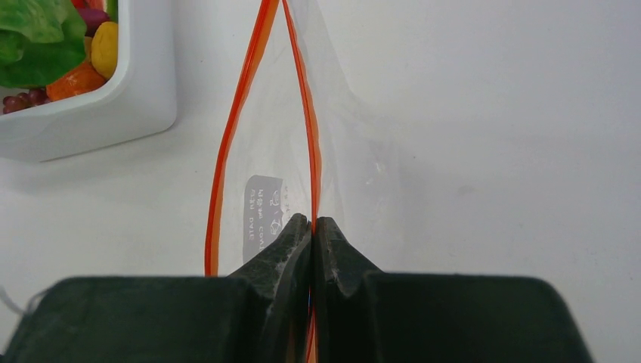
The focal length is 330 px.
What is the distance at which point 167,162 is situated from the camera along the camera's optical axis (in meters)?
0.472

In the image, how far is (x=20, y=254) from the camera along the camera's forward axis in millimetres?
475

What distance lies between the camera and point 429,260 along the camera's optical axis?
38.8cm

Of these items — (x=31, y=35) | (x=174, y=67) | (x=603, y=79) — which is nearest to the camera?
(x=31, y=35)

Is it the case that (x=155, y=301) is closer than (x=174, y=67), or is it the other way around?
(x=155, y=301)

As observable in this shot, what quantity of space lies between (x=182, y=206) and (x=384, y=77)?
13.09 inches

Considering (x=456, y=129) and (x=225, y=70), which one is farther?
(x=225, y=70)

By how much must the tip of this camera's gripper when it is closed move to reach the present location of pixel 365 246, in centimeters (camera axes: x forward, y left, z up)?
(25.4, -6.1, -6.4)

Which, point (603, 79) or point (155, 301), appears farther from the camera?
point (603, 79)

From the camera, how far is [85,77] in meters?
0.458

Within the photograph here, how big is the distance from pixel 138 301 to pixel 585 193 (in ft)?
1.572

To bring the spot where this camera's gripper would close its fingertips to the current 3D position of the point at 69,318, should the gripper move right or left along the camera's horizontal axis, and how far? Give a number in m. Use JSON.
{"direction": "left", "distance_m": 0.021}

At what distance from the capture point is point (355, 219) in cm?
41.3

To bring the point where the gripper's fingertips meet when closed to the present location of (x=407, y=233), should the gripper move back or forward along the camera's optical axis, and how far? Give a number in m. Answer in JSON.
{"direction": "forward", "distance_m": 0.250}

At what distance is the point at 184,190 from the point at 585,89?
54.3cm

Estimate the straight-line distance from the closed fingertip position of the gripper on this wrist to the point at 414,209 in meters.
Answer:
0.283

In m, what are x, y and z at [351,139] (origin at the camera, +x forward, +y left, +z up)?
(0.437, -0.045, 0.054)

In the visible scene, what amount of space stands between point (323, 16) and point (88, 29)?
36.7 centimetres

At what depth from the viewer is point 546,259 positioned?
369 millimetres

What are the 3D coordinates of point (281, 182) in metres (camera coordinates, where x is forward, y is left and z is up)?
(0.440, 0.049, -0.004)

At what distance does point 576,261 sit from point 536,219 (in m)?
0.059

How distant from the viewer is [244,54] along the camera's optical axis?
49.4 centimetres

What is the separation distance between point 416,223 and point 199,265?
286 mm

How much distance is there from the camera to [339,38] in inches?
18.79

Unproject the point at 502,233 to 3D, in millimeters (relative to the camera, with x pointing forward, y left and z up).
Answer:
(382, -217, -63)

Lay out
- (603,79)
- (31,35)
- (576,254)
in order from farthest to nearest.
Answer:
(603,79) → (576,254) → (31,35)

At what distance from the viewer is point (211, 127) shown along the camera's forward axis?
0.475 metres
